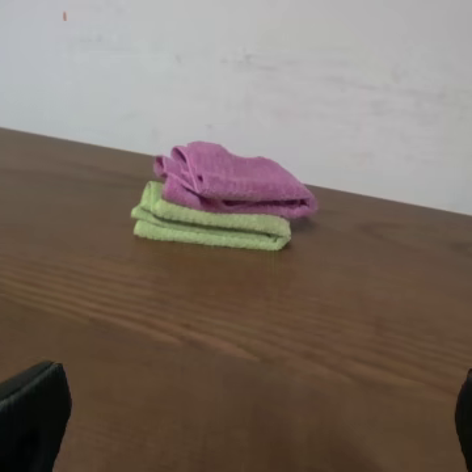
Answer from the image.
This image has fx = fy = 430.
- gripper lateral delta to the purple towel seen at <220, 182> (inches; positive means right): -1.5
- fingers to the cloth seen at <176, 223> forward along the tool axis (inches): 12.9
- side shift to align with the cloth seen at <176, 223> (inches; use signs: + is right): -3.4
- the purple towel range from camera (inches): 16.5
